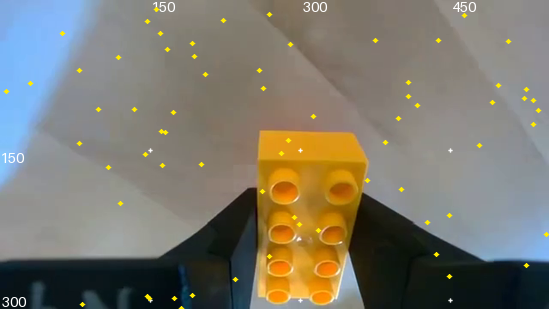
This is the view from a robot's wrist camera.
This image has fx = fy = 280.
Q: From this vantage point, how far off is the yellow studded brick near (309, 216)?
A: About 0.089 m
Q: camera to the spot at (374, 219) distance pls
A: About 0.077 m
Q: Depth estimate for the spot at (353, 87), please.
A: About 0.125 m
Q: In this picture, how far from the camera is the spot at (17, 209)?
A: About 0.132 m
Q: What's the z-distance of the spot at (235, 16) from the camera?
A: About 0.109 m
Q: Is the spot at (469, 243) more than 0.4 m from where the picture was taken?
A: Nope
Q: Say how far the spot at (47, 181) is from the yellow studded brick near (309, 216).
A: About 0.123 m
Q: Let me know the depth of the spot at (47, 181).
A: About 0.128 m
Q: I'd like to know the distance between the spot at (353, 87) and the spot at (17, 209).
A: About 0.168 m
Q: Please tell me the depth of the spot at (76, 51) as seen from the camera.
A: About 0.108 m
